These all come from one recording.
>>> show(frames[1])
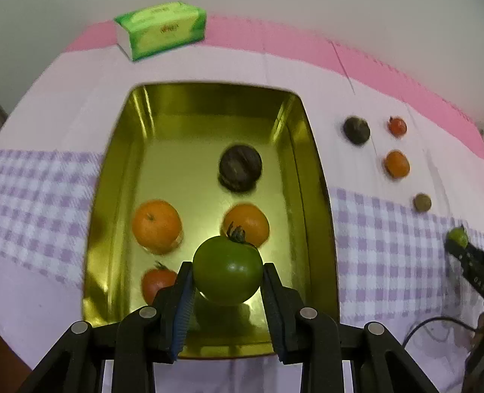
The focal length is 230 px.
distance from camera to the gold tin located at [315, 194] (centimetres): 19
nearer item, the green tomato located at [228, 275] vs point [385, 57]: green tomato located at [228, 275]
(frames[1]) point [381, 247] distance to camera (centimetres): 22
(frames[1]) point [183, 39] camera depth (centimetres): 31
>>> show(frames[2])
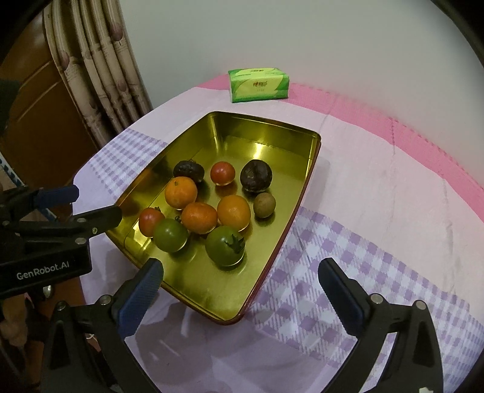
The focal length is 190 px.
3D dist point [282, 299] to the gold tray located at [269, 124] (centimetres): 22
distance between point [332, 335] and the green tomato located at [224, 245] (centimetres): 13
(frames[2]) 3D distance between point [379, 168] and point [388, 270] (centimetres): 17
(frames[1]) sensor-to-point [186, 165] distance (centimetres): 22
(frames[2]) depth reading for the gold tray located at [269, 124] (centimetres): 24
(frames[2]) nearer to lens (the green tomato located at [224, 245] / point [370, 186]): green tomato located at [224, 245]
